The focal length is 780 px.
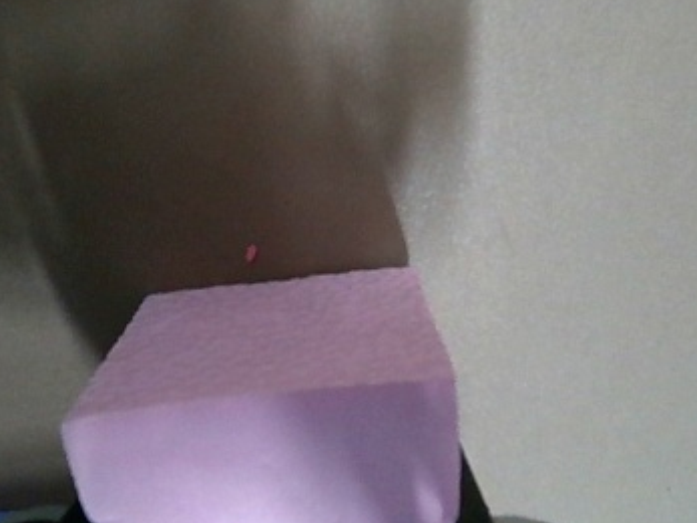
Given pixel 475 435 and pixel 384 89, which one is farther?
pixel 475 435

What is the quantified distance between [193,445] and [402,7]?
0.08 m

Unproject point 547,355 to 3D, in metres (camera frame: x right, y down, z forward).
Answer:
(0.049, 0.023, 0.195)

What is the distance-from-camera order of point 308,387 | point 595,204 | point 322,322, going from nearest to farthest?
point 308,387 < point 322,322 < point 595,204

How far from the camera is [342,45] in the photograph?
0.468 ft

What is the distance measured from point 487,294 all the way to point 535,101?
0.05 meters

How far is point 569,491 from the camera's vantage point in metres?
0.23

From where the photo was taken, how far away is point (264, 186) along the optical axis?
158 mm

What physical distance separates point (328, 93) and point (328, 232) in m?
0.03

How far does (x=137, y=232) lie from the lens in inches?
6.33

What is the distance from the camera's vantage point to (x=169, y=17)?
5.33 inches

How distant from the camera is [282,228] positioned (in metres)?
0.16

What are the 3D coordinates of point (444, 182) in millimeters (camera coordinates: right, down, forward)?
(20, -17, 162)

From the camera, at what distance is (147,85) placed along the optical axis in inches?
5.61

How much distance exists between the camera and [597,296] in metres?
0.19

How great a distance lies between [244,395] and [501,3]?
0.08m

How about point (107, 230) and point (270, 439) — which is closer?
point (270, 439)

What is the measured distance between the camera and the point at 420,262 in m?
0.17

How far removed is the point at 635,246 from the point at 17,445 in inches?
6.09

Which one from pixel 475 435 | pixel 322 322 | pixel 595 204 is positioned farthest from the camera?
pixel 475 435

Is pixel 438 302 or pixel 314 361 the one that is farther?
pixel 438 302

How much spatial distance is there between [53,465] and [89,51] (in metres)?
0.11

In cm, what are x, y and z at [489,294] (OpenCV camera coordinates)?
(3.2, 0.7, 18.2)
